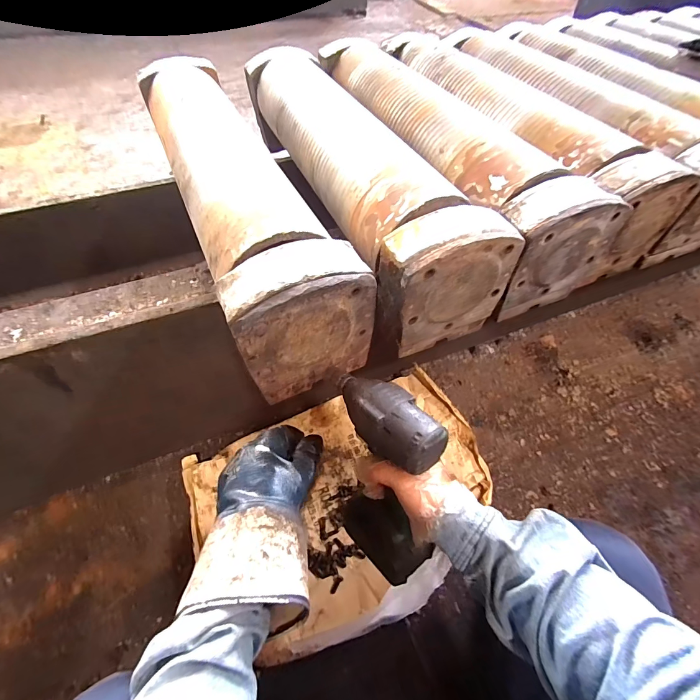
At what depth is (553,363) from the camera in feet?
3.391

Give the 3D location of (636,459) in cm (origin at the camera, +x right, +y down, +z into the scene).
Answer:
(69.7, 26.5, 87.7)

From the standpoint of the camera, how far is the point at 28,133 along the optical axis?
1873mm

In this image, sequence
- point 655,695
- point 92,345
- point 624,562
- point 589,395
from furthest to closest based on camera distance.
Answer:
point 589,395 > point 92,345 > point 624,562 > point 655,695

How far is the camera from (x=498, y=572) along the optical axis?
32.1 centimetres

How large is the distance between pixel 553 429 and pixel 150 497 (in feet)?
3.149

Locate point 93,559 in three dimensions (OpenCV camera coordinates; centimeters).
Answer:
(-50.4, 41.2, 71.0)

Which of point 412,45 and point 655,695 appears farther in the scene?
point 412,45

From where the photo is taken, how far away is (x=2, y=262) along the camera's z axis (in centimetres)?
73.4

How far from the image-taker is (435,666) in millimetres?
640

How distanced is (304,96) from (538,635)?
853mm

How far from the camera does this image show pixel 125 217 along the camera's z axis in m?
0.761

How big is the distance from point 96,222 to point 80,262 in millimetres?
104

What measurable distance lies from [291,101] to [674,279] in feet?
4.755

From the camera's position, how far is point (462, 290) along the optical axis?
445mm

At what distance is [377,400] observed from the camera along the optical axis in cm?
37.3

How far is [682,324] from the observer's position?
1180 millimetres

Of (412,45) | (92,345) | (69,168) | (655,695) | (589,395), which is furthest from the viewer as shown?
(69,168)

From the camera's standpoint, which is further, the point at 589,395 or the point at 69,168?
the point at 69,168

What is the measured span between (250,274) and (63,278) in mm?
674

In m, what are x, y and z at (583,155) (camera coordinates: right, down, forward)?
(0.351, -0.293, 0.543)

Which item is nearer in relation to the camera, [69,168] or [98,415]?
[98,415]

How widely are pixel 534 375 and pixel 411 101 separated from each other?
0.747 meters
